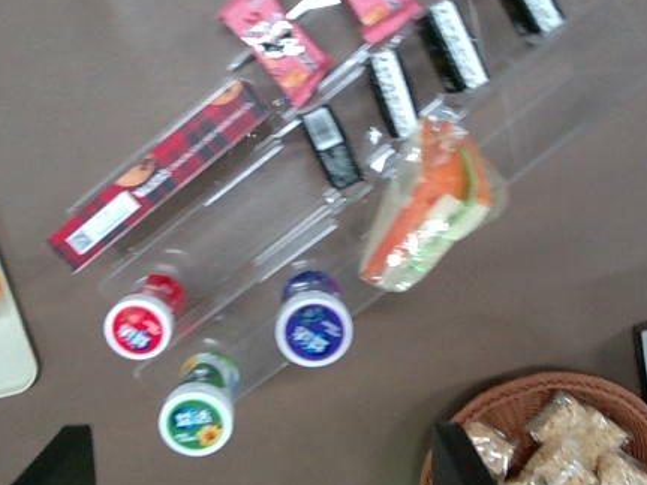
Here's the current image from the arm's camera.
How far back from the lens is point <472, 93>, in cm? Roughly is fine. 62 centimeters
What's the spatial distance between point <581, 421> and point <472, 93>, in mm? 392 millimeters
